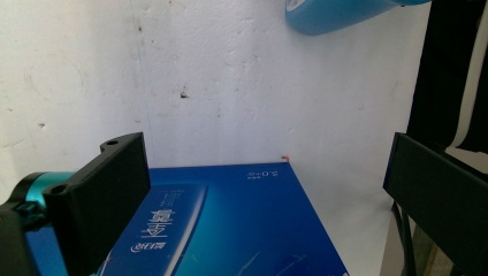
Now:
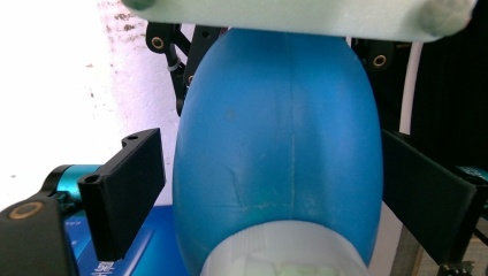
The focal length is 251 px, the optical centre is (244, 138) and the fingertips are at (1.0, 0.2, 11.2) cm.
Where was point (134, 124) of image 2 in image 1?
[183, 68]
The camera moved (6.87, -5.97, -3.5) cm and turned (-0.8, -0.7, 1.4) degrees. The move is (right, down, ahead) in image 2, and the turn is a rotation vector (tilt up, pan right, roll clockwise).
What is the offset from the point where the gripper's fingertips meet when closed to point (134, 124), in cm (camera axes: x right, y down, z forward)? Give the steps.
In image 1: (183, 68)
Lens distortion: small
Without the rotation = (183, 68) rotated by (0.8, 0.7, -1.4) degrees = (184, 66)
Disparity in y = 66 - 124 = -58 px
Pixels from centre = 66 - 138 = -72 px
Depth = (focal length · move down - pixels from centre · move ahead) / disparity = (251 · (-5.97) - (-72) · (-3.5)) / (-58) = (-1498.47 - 252) / (-58) = -1750.47 / (-58) = 30.2 cm
Right of the camera ≈ -13.4 cm
Down from the camera ≈ -1.6 cm
From the fingertips = (right, down, depth) - fingertips = (-13.4, -1.6, 30.2) - (1.0, 0.2, 11.2) = (-14.4, -1.8, 19.0) cm
Would the fingertips close on that exact spot? no
